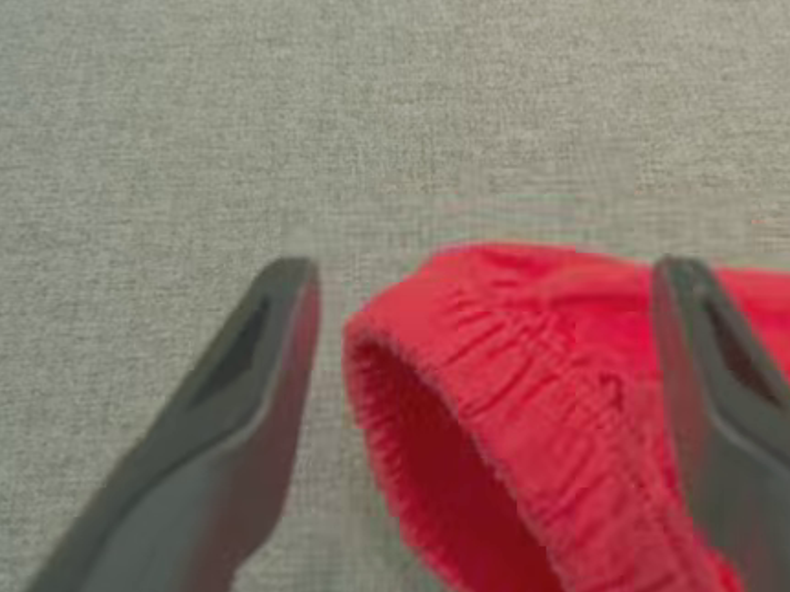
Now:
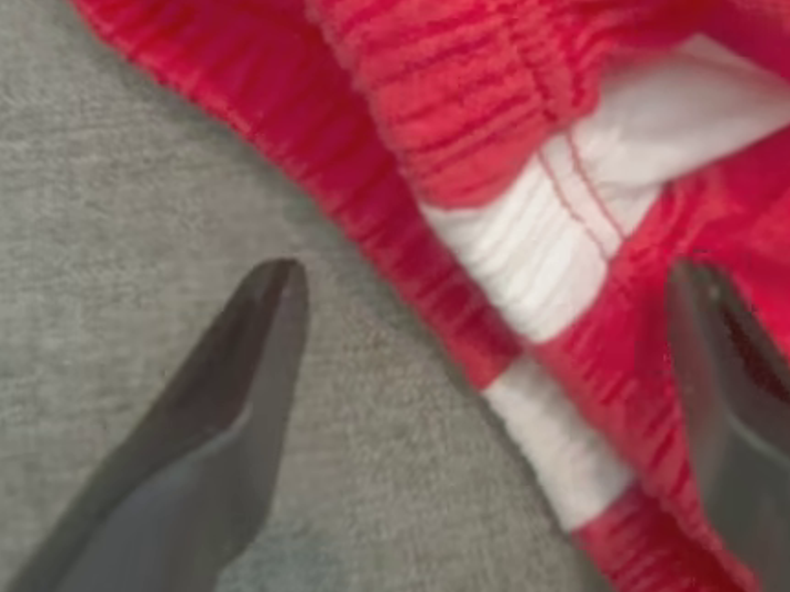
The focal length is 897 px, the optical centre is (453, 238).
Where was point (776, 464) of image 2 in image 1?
on the gripper
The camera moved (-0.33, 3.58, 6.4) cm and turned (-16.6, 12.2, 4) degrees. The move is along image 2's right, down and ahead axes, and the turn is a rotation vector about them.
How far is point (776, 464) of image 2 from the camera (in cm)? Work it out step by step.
Match in image 1: it moves with the camera, so can't triangulate
Estimated depth ≈ 7.8 cm
